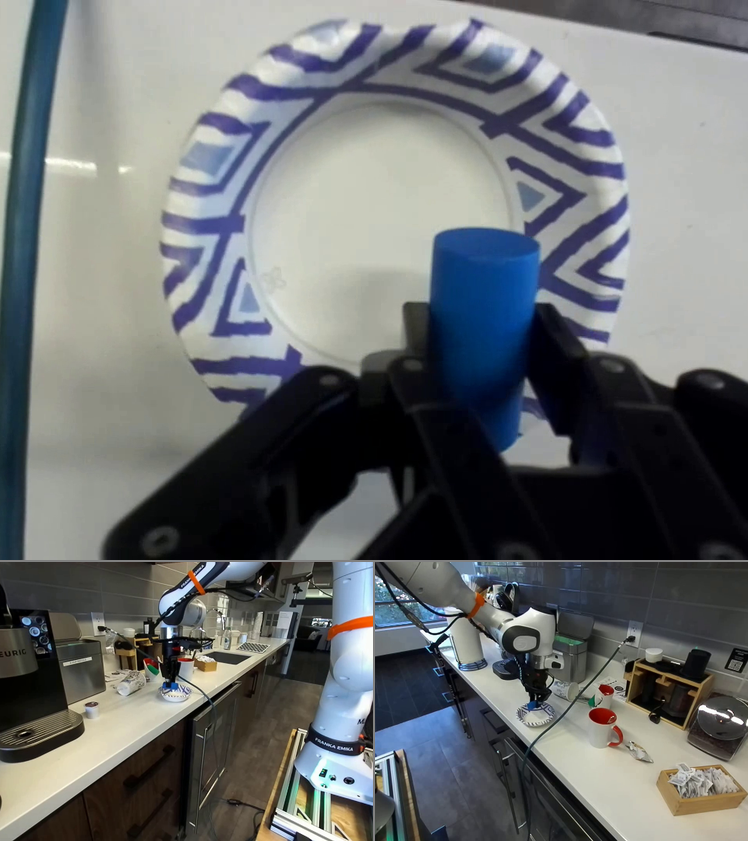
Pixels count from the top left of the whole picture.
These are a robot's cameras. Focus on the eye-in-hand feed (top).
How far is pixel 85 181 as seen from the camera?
194mm

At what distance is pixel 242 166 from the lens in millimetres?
180

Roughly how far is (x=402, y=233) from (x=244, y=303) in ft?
0.21

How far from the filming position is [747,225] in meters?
0.23

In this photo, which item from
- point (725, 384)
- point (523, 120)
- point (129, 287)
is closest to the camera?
point (725, 384)

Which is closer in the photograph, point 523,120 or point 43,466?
point 523,120

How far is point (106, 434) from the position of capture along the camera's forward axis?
22.2 centimetres

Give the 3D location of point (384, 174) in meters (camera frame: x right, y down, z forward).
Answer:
(0.004, -0.038, 0.206)

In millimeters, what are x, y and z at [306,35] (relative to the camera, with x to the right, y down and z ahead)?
(-19, -67, 158)

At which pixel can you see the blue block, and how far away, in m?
(485, 280), 0.147 m

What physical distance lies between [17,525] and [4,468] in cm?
1.7

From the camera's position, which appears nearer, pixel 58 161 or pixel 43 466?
pixel 58 161

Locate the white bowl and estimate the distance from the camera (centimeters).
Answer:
(377, 194), 20.8 centimeters

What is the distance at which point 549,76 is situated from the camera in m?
0.17

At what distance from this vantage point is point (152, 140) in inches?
7.59

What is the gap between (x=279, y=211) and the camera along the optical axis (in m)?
0.20

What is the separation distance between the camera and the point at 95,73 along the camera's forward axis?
18.4cm

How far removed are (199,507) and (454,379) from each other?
8.7 cm
